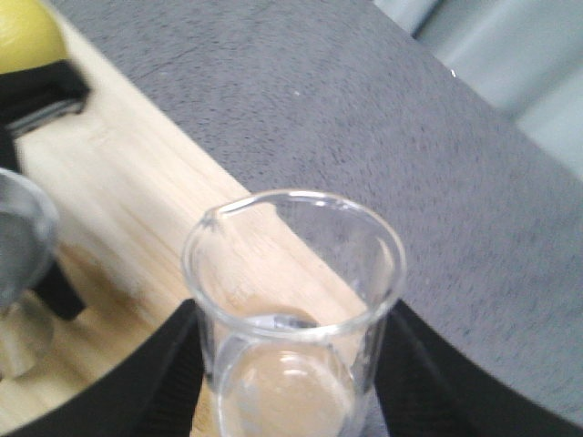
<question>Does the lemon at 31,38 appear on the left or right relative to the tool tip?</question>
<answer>Left!</answer>
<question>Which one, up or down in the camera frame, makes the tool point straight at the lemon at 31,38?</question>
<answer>Up, toward the lemon at 31,38.</answer>
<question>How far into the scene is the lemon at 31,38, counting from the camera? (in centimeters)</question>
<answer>It's 25.3 cm away.</answer>
